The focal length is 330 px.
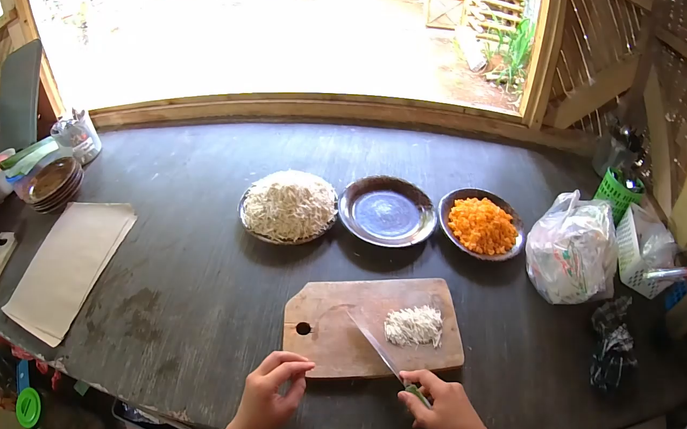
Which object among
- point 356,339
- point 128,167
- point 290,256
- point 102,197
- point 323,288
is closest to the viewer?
point 356,339

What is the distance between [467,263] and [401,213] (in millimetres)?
161

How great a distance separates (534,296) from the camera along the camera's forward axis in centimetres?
54.3

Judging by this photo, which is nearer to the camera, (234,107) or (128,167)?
(128,167)

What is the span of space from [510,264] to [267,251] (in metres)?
0.46

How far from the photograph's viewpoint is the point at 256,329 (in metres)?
0.48

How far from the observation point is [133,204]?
2.188 feet

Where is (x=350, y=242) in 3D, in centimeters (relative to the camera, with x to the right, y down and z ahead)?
(1.2, 5.0, 60.6)

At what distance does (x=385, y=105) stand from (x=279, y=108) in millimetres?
310

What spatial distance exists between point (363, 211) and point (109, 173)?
698mm

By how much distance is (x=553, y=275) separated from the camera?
0.51m

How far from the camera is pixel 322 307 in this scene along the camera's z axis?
0.49 meters

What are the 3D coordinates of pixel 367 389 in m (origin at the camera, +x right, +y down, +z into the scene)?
(0.041, 0.246, 0.425)

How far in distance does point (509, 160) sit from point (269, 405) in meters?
0.83

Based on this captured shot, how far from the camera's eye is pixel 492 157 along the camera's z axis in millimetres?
841

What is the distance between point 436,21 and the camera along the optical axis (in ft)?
15.92

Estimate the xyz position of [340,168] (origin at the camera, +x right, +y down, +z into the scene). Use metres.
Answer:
(-0.006, -0.106, 0.758)

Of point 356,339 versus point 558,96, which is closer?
point 356,339

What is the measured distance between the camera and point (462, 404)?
326mm

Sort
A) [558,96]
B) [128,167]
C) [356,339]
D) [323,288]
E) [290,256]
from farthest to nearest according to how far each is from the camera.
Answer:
[558,96] > [128,167] > [290,256] > [323,288] > [356,339]

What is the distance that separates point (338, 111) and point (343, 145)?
162 millimetres

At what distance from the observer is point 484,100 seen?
11.122ft

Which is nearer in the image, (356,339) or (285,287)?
(356,339)
